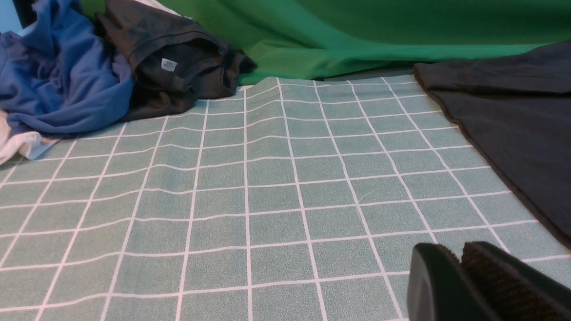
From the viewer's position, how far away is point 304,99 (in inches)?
21.67

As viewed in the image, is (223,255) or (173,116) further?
(173,116)

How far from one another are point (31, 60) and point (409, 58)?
19.13 inches

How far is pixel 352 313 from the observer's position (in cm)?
28.7

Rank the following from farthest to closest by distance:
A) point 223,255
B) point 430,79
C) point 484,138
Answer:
1. point 430,79
2. point 484,138
3. point 223,255

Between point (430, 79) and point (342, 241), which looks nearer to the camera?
point (342, 241)

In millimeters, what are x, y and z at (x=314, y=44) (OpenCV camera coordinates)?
(41, -163, 618)

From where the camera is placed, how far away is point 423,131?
48.0 cm

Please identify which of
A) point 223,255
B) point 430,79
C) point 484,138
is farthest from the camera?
point 430,79

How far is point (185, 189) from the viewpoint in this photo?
0.408 metres

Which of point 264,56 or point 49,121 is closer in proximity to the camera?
point 49,121

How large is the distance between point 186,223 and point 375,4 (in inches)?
15.92

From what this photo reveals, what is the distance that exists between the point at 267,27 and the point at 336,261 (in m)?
0.391

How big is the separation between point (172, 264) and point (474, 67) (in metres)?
0.473

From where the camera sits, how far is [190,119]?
1.744 feet

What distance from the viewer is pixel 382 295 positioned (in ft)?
0.977

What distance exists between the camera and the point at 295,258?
33.1 cm

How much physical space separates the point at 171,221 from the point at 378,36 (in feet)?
1.340

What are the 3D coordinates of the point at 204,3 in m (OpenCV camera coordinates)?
(-0.110, -0.213, 0.600)

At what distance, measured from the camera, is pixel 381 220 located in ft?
1.172

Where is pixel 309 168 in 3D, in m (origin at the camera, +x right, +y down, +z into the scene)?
(0.023, 0.008, 0.426)

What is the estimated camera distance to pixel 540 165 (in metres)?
0.413
